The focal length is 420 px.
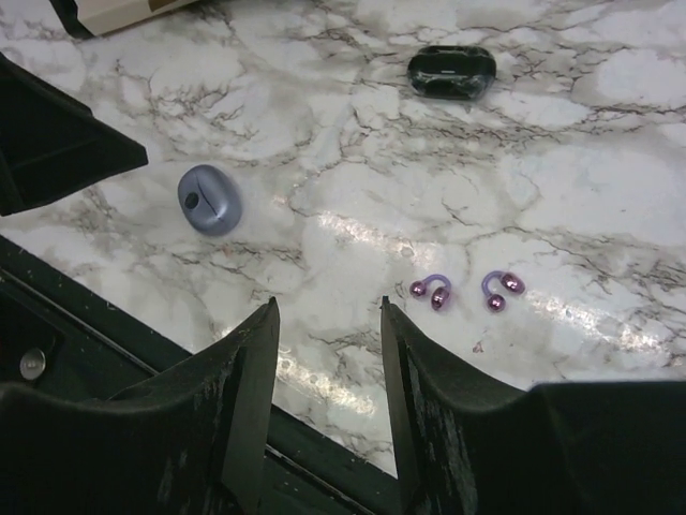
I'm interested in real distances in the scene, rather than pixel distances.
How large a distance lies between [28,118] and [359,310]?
0.23m

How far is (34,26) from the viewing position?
484 mm

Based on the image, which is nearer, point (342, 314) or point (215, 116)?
point (342, 314)

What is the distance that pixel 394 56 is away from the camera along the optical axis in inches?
13.90

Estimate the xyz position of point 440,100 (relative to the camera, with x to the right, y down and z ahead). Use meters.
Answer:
(0.075, -0.127, 0.335)

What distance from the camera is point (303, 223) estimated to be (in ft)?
1.14

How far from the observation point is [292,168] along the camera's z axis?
1.184ft

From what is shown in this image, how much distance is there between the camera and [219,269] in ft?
1.19

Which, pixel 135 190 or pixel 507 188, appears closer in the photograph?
pixel 507 188

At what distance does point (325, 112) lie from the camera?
0.36 m

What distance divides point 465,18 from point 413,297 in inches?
9.15

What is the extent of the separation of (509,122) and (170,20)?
354mm

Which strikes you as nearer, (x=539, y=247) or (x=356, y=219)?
(x=539, y=247)

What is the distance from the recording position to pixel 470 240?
1.018ft

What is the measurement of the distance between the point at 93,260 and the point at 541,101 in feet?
1.37

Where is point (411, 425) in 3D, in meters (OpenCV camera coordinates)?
(0.013, 0.034, 0.086)

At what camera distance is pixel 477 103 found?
32.7cm
